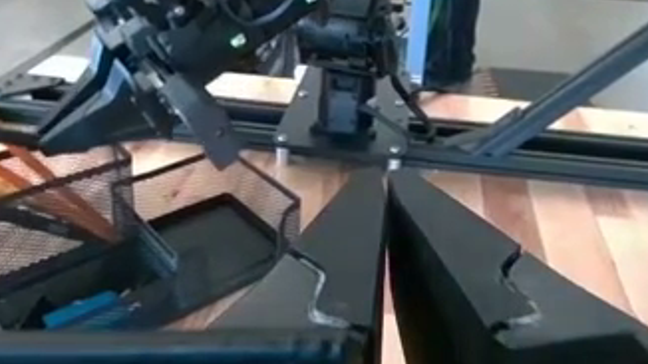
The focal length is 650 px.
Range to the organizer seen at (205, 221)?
52.4 cm
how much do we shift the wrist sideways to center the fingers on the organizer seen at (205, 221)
left: 11.8 cm
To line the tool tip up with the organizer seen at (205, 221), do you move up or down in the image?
down
